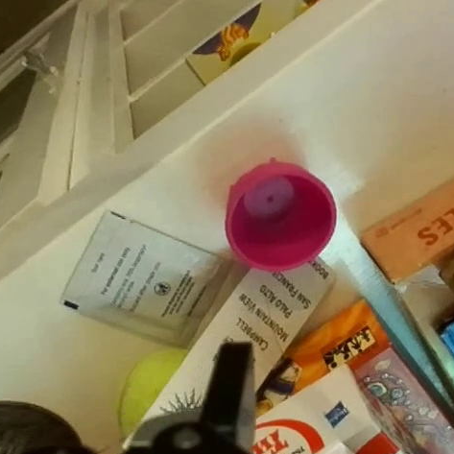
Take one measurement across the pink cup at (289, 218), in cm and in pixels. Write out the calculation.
Actual size ≈ 5.8 cm
Edge pixels: (227, 207), (334, 226)
Apparent size = √((334 - 227)² + (226 - 207)²) = 109 px
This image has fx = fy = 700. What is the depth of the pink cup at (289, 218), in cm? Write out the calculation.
Depth = focal length · actual size / apparent size = 700 · 5.8 / 109 = 37.2 cm
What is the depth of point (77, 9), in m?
1.168
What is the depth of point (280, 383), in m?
0.423
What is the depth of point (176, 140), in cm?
37.8
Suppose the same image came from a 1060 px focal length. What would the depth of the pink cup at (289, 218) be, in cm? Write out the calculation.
Depth = focal length · actual size / apparent size = 1060 · 5.8 / 109 = 56.4 cm
